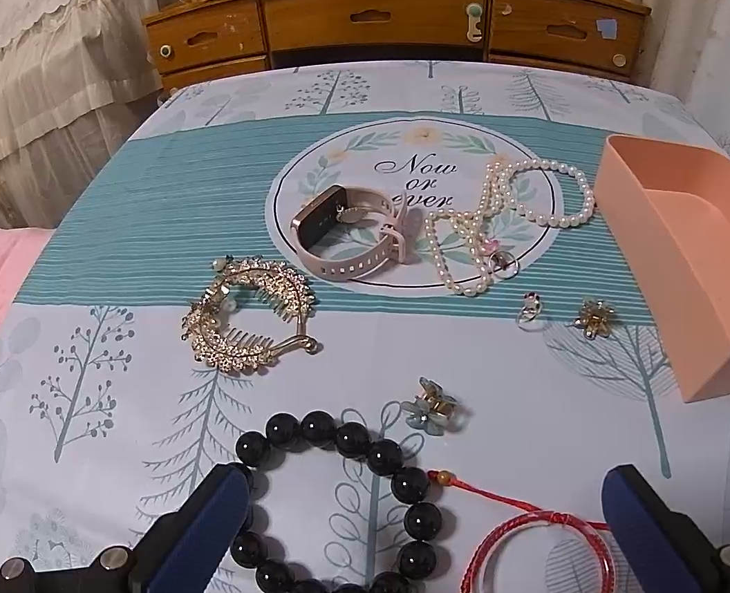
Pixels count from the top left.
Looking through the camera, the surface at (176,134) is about 408 mm away.
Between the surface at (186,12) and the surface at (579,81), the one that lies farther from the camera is the surface at (186,12).
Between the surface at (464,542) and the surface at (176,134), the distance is 453 mm.
